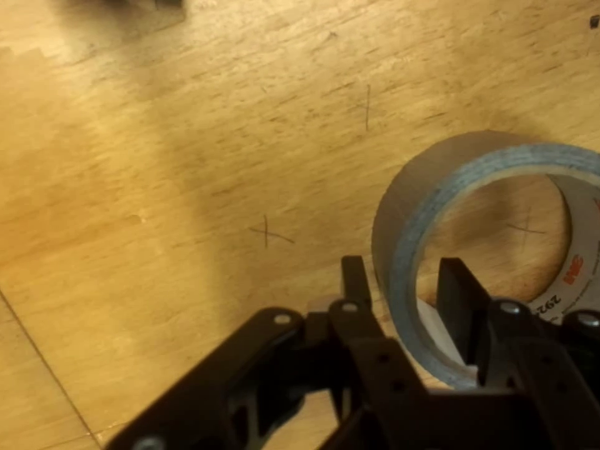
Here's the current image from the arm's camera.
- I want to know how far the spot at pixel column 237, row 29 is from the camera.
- approximately 0.176 m
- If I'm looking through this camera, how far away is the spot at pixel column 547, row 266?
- approximately 0.198 m
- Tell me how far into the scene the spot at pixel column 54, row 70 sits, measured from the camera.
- approximately 0.183 m
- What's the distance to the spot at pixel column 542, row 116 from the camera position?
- approximately 0.180 m
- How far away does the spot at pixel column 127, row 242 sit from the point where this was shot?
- approximately 0.201 m
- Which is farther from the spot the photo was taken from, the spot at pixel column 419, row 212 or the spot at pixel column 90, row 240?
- the spot at pixel column 90, row 240
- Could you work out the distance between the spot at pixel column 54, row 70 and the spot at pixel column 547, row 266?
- approximately 0.219 m
